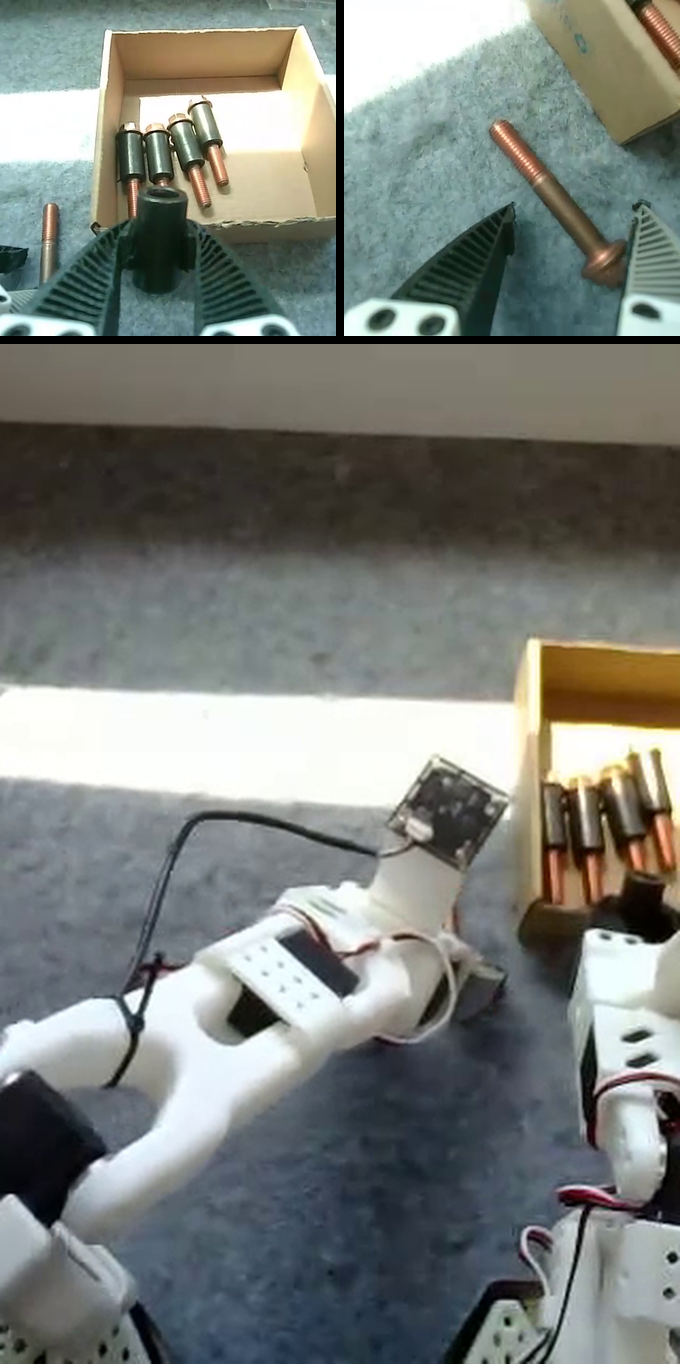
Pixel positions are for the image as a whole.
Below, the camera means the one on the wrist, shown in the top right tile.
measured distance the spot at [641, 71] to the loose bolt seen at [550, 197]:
56 millimetres
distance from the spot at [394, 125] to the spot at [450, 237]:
52 millimetres
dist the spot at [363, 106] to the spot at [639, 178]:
119 millimetres
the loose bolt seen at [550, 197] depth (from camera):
122 millimetres
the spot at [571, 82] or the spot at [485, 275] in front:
the spot at [485, 275]
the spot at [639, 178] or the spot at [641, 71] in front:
the spot at [641, 71]
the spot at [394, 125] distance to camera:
134 millimetres
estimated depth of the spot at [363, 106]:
136 millimetres
